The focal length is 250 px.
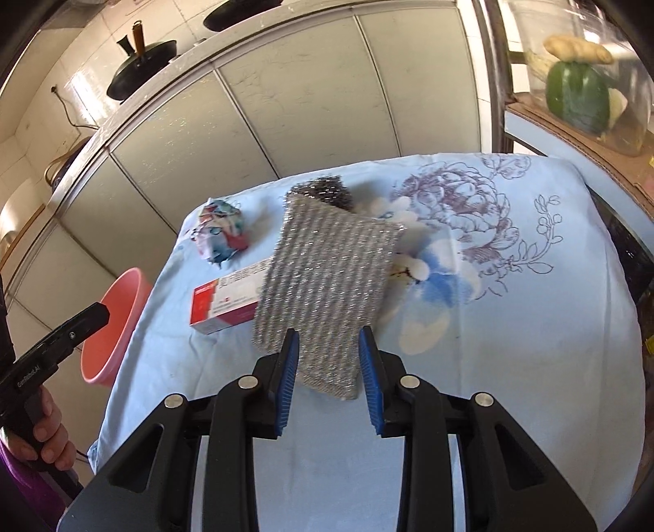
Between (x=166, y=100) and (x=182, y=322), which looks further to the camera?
(x=166, y=100)

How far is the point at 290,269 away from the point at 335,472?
0.136 metres

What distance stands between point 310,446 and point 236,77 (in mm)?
734

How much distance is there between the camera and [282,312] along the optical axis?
16.9 cm

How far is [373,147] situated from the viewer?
2.394 ft

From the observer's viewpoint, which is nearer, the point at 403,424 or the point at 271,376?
the point at 403,424

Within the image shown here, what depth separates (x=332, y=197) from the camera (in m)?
0.210

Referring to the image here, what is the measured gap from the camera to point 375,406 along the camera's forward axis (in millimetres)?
73

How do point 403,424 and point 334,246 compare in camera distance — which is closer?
point 403,424

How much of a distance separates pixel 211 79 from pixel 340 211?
607 mm

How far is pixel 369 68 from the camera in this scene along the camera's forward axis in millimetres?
535

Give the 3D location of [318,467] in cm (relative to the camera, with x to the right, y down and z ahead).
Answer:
(-0.6, 11.9, 11.8)

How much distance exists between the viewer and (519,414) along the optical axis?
94 mm

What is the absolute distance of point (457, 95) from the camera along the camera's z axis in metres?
0.631

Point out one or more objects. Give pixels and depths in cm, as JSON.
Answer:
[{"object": "box", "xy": [223, 305], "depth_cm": 19.2}]

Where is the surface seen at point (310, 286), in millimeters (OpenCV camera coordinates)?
(-12, 11, 167)

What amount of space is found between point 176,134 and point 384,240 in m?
0.679

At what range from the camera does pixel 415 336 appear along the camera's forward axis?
0.493 ft
